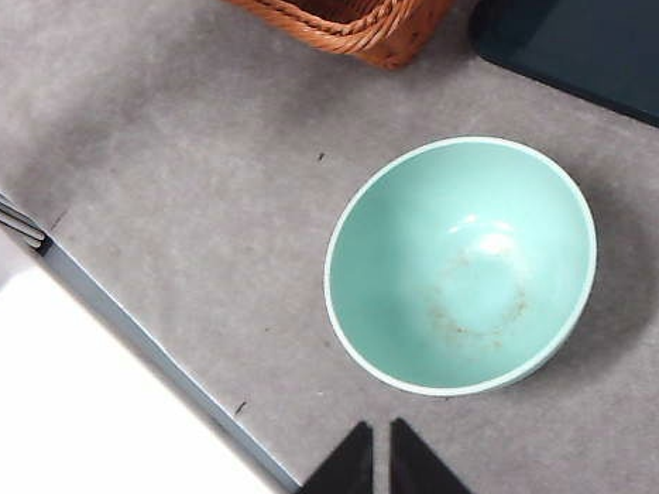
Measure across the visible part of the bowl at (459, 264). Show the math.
Physical size ≈ 11.6 cm
Edges: (325, 267), (596, 267)
Apparent size = 596 - 325 = 271 px
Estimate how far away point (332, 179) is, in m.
0.383
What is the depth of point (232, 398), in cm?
35.8
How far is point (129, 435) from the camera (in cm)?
37.5
